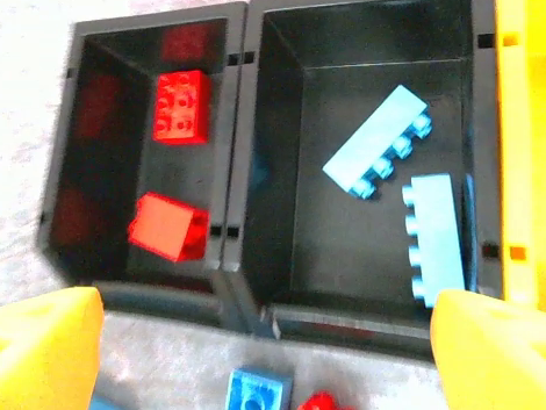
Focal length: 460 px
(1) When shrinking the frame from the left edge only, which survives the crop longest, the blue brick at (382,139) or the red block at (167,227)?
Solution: the blue brick
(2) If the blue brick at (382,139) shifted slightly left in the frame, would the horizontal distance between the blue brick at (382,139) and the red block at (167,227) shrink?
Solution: yes
